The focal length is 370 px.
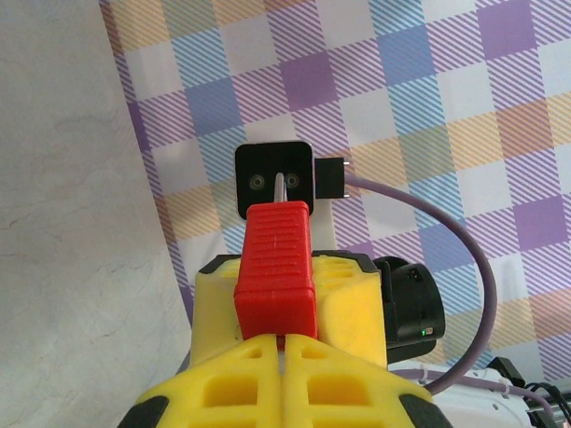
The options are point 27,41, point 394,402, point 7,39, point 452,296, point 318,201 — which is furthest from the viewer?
point 452,296

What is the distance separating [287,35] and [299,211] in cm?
61.7

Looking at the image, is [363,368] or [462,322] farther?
[462,322]

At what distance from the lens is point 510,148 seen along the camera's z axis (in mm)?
663

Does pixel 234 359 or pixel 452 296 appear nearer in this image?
pixel 234 359

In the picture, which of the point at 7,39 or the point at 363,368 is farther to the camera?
the point at 7,39

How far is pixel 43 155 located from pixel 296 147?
10.77 inches

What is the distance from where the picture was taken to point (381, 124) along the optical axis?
661 mm

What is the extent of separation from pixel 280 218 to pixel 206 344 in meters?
0.045

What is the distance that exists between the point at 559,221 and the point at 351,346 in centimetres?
74.6

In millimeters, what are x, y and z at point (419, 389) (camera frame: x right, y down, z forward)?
(24, 31, 65)

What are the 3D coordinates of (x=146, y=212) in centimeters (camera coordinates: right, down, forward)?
(-20.8, -0.3, 54.1)

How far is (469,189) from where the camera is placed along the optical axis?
67.2 cm

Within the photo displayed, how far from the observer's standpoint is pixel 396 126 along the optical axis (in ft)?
2.170

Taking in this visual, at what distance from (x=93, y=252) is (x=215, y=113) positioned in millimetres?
367

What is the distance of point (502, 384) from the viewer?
1.172ft

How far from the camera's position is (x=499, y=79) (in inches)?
25.57

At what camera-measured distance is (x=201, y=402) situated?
0.064 meters

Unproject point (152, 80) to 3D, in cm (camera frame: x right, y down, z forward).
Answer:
(-24.0, -24.1, 65.5)

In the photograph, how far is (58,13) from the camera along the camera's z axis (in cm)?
42.8

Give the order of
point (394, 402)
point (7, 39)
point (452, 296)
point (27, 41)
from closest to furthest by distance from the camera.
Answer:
1. point (394, 402)
2. point (7, 39)
3. point (27, 41)
4. point (452, 296)

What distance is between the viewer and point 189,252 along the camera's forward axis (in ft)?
2.246

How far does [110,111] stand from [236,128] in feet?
0.734
